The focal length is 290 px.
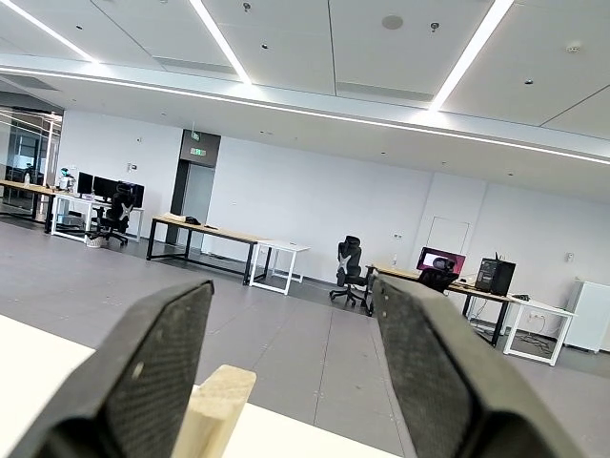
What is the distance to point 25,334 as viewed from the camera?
46.9 centimetres

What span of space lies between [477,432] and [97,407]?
0.066 meters

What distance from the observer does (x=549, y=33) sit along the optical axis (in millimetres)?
1878

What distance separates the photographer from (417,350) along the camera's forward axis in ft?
0.230

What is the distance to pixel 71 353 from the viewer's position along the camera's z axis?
45.0 cm

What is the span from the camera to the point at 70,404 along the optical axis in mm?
49

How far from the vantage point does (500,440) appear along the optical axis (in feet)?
0.166

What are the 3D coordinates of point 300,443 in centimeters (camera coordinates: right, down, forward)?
(0.2, 22.8, 35.2)

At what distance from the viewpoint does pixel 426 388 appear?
0.067m

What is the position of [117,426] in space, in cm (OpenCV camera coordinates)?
(-3.4, 3.2, 5.4)

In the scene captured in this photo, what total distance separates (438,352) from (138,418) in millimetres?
65

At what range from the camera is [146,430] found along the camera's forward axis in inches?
2.48

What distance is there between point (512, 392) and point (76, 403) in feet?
0.249

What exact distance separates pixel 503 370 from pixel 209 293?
0.271ft

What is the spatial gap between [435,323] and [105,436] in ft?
0.224

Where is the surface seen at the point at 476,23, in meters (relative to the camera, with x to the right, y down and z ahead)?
(1.193, -1.565, 1.943)

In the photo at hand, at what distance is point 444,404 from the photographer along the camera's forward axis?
2.42 inches

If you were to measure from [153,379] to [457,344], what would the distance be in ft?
0.219
